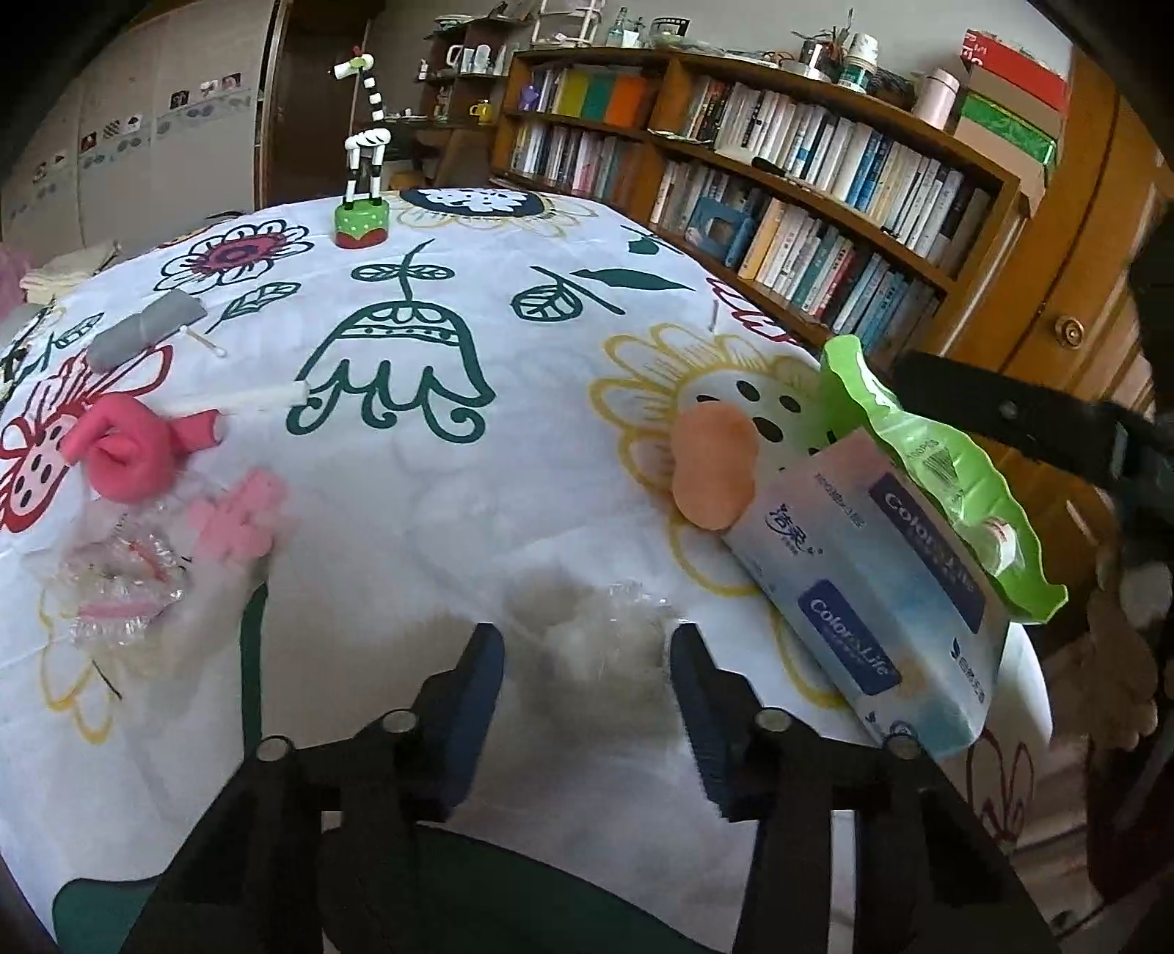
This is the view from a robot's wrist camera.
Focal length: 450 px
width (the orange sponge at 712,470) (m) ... 0.033
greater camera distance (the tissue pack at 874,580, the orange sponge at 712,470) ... orange sponge
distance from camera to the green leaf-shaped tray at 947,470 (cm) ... 21.9
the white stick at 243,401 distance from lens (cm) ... 15.4
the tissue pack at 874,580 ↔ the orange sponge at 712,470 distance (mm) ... 71
